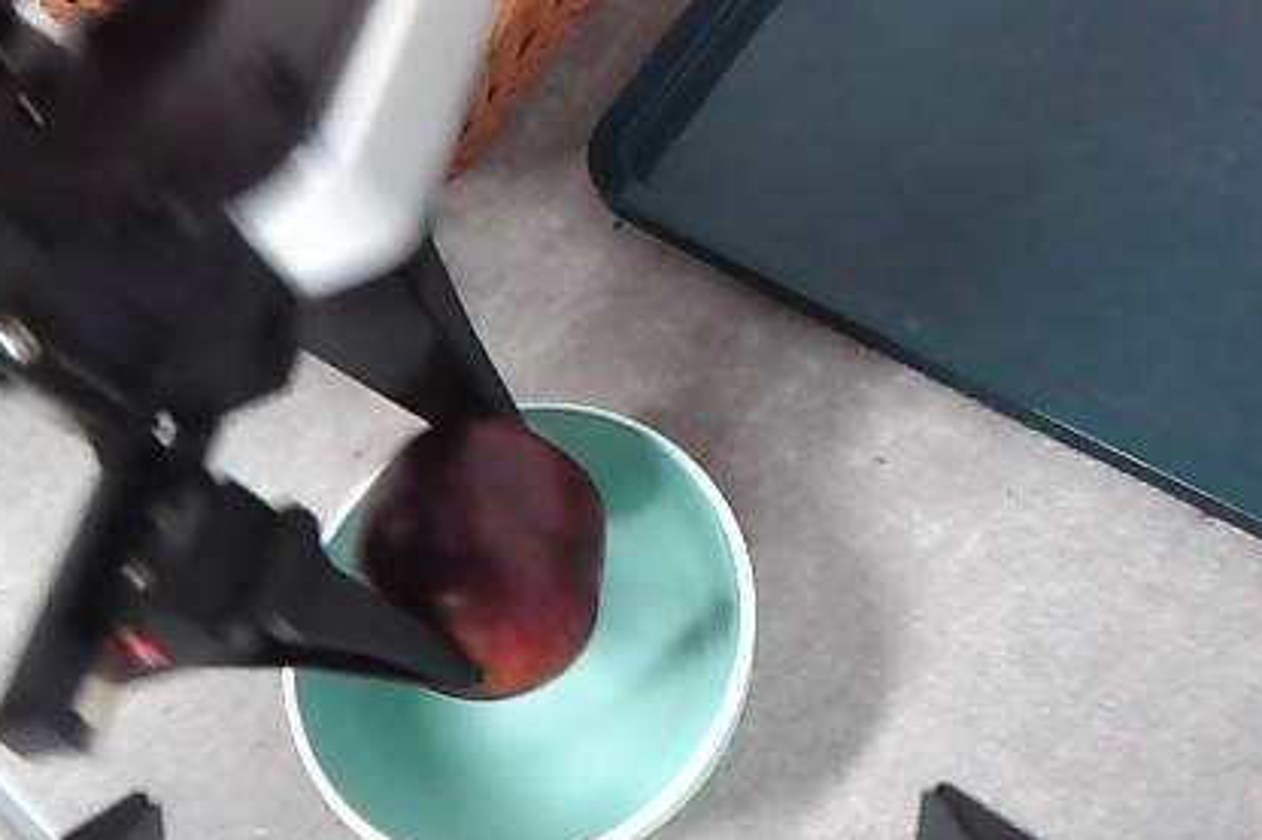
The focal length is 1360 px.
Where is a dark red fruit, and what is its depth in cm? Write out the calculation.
Position in the image: (486, 517)
Endpoints: (412, 440), (574, 656)
Apparent size = sqrt((574 - 412)**2 + (656 - 440)**2) = 270 px
Actual size ~ 5.7 cm
Depth = focal length * actual size / apparent size = 1360 * 5.7 / 270 = 28.7 cm
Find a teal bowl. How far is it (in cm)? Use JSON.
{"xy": [547, 780], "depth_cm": 36.1}
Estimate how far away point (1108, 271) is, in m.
0.369
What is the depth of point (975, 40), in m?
0.412
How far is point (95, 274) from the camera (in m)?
0.202
